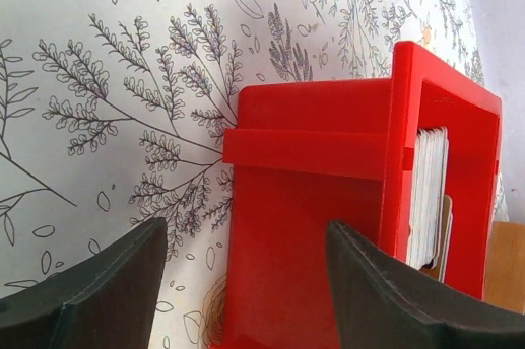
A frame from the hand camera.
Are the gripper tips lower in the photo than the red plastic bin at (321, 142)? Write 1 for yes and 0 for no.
1
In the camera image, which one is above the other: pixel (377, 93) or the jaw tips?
pixel (377, 93)
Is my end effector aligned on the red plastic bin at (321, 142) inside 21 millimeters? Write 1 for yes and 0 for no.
0
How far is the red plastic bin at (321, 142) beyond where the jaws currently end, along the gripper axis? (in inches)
0.9 inches
